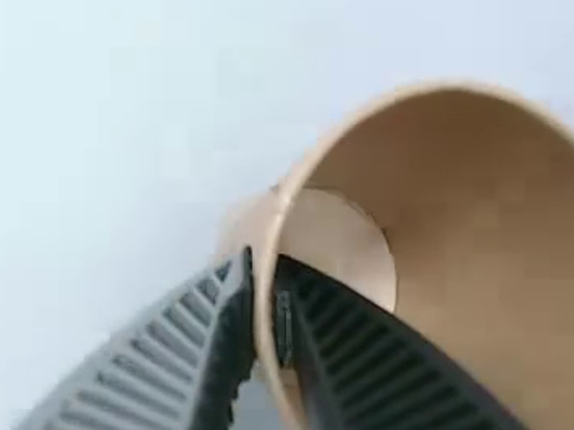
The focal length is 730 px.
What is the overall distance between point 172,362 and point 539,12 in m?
0.61

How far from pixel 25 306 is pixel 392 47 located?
0.33 meters

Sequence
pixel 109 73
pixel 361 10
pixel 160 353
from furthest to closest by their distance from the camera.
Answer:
pixel 361 10
pixel 109 73
pixel 160 353

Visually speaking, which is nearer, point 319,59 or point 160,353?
point 160,353

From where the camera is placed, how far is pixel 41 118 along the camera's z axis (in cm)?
45.1

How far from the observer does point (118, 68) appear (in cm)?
46.2

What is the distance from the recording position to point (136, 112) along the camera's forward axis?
0.48m

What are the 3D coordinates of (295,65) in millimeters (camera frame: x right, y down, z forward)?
(6, -110, 530)

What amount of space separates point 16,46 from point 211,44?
4.88 inches

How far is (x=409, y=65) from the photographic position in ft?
1.91

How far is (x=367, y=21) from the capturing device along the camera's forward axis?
54.5cm

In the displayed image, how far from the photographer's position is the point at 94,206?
1.626 ft

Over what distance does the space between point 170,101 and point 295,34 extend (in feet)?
0.34

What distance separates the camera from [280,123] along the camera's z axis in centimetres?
54.5

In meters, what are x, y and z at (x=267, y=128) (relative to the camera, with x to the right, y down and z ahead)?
(-0.015, -0.064, 0.541)

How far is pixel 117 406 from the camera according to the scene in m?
0.10

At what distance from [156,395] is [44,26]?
377 millimetres

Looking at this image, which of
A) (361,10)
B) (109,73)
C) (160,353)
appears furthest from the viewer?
(361,10)

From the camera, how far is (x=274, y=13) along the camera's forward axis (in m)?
0.50

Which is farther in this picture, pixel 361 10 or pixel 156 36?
pixel 361 10

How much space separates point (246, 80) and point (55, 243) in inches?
6.67

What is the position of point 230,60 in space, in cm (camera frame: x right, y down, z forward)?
(-3.9, -10.7, 50.1)
